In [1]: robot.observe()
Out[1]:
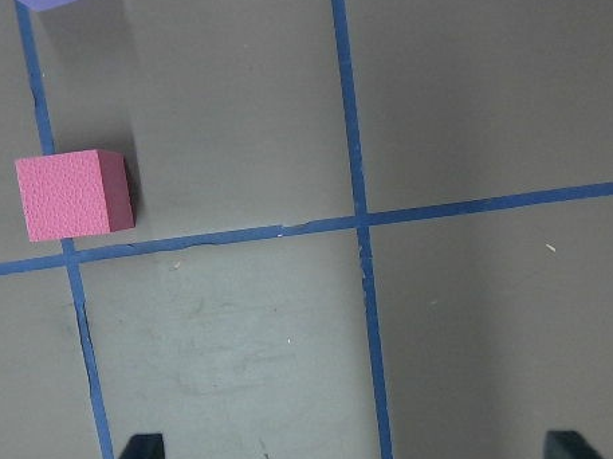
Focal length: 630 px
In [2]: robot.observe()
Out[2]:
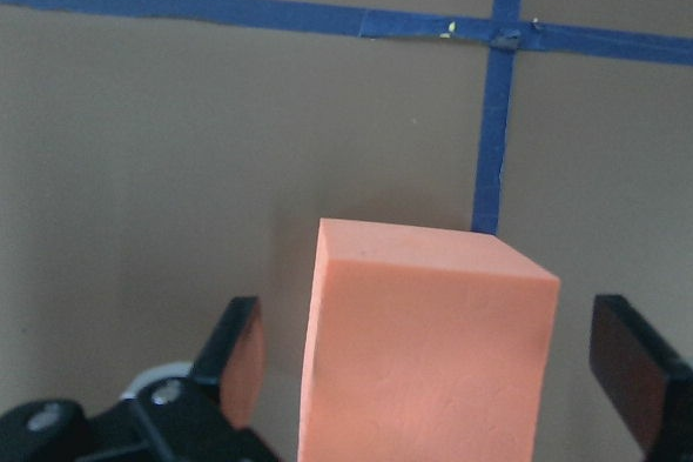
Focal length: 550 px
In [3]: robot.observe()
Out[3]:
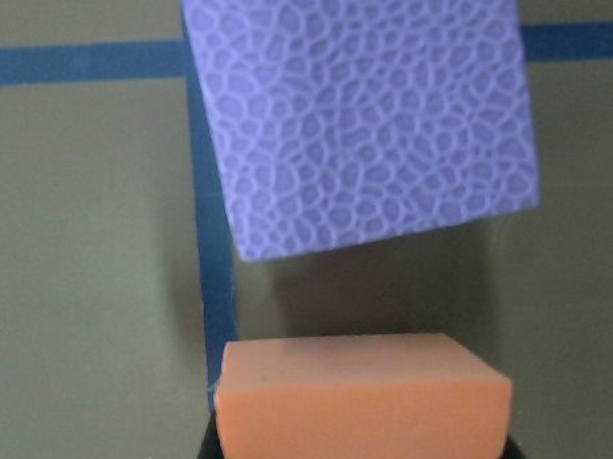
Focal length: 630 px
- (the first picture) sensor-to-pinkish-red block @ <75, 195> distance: 44 cm
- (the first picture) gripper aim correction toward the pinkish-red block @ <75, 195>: Left: 18 cm, then up: 4 cm
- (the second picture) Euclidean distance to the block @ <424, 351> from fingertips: 2 cm
